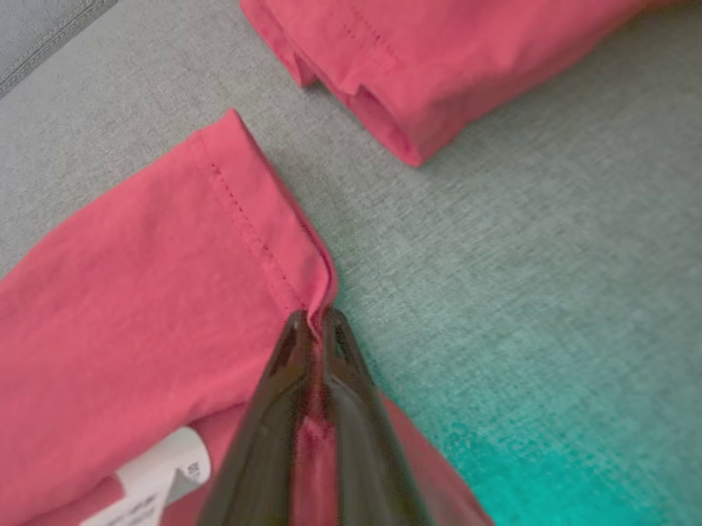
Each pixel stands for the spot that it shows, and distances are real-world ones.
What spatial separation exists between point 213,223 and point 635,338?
0.360 feet

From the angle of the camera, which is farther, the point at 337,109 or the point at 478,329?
the point at 337,109

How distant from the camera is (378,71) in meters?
0.103

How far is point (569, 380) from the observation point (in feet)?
0.268

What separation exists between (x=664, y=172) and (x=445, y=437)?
0.268 feet

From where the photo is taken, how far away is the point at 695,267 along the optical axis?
0.276 ft

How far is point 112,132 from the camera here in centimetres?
14.6

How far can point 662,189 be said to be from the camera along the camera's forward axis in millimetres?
92

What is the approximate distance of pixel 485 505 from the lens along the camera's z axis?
7.7cm

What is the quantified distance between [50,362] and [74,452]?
0.094ft

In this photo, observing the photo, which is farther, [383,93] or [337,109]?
[337,109]

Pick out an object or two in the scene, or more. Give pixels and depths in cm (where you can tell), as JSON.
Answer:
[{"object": "white label", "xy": [156, 475]}, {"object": "garment", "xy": [99, 313], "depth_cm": 10.3}]

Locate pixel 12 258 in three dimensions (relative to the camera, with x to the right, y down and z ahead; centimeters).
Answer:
(-13.7, -0.2, 13.0)

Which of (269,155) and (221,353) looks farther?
(269,155)

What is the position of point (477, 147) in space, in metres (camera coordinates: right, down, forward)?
(0.035, -0.032, 0.107)

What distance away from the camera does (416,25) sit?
4.08 inches

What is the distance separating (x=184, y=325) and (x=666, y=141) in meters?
0.134

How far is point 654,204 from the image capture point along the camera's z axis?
9.1 cm
